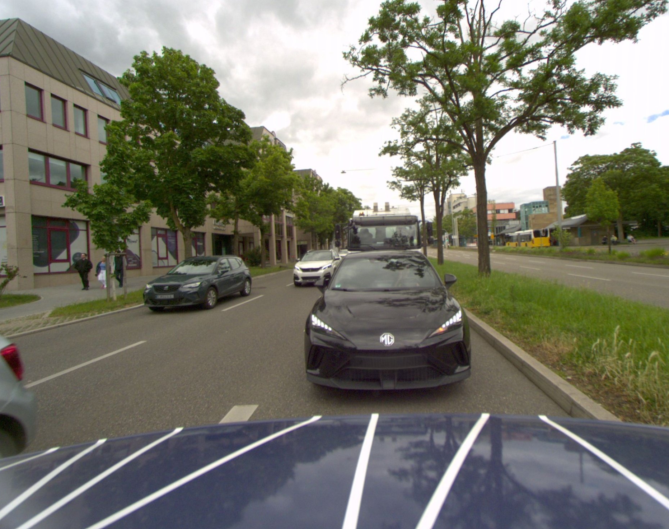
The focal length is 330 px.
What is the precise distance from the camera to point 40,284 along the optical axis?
18.7m

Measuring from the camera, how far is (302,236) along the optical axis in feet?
175

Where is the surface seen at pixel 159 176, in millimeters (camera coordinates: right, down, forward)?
(-9357, -4843, 19187)

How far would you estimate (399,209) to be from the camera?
38.4 feet

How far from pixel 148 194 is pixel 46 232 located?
660 cm

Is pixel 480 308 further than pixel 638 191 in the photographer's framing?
No

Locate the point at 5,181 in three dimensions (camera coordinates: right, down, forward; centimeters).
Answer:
(-1534, -398, 1757)

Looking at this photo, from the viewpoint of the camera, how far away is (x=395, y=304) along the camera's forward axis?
4059mm

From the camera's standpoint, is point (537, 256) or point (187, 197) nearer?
point (187, 197)

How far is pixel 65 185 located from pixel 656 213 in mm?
79101

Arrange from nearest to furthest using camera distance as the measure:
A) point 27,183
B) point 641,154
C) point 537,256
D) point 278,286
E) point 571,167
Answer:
point 278,286 < point 27,183 < point 537,256 < point 641,154 < point 571,167

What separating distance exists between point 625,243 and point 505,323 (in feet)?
151

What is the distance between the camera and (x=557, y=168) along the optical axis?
2811 centimetres

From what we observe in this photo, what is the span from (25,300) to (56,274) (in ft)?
17.4

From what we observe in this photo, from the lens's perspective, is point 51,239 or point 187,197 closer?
point 187,197

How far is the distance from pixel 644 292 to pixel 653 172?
3689 centimetres

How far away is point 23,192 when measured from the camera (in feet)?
57.9

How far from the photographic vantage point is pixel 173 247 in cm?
2803

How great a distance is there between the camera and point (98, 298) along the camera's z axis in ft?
50.0

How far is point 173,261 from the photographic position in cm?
2802

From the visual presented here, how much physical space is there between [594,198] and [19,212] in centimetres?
3383

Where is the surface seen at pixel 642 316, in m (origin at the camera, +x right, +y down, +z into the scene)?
(5.73, 0.97, 5.39)

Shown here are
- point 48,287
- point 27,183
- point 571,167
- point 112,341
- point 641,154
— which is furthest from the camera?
point 571,167
